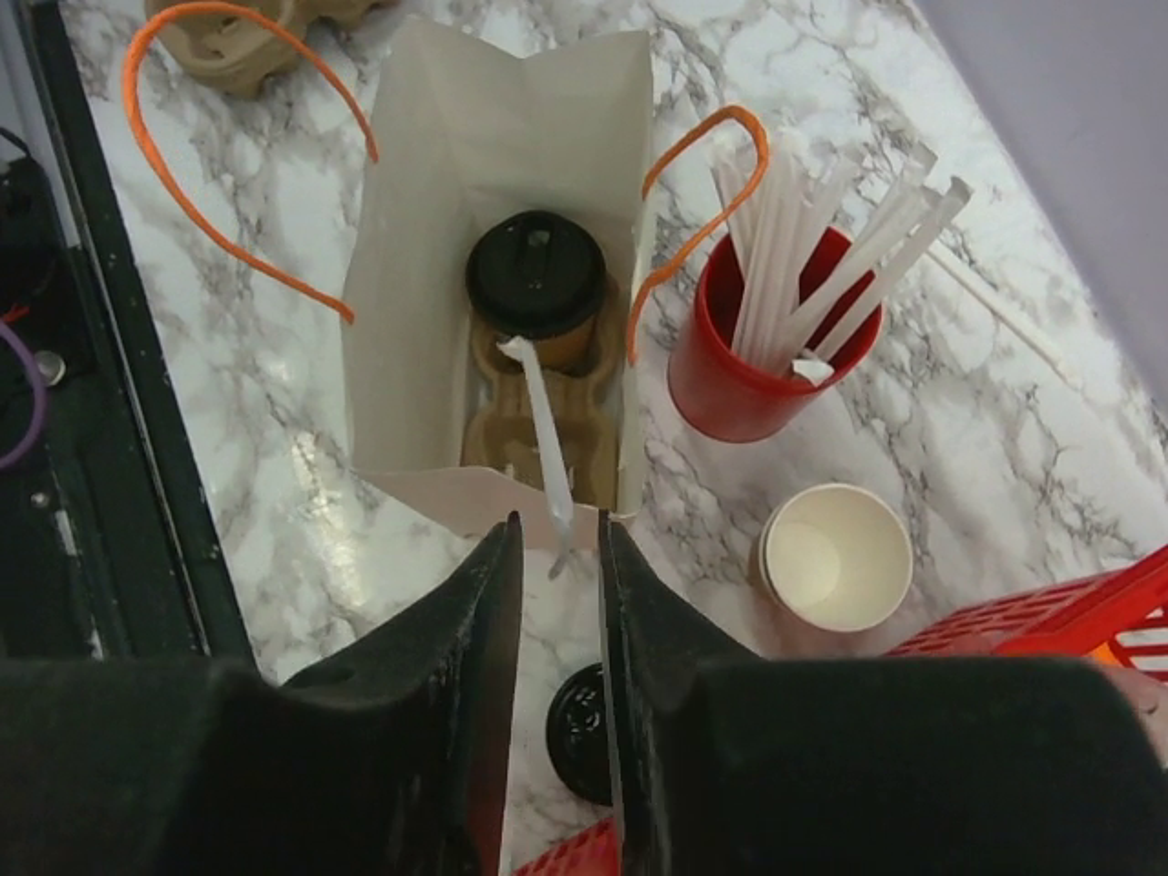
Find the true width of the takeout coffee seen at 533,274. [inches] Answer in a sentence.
The estimated width of the takeout coffee seen at 533,274 is 3.4 in.
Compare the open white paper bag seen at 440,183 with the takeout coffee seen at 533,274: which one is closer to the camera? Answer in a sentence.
Looking at the open white paper bag seen at 440,183 and the takeout coffee seen at 533,274, what sits nearer the lens is the open white paper bag.
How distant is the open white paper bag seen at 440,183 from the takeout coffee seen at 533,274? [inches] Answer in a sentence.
Measured in 3D, the distance from the takeout coffee seen at 533,274 to the open white paper bag seen at 440,183 is 3.3 in.
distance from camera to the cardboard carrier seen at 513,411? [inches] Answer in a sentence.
The cardboard carrier seen at 513,411 appears at a camera distance of 20.0 in.
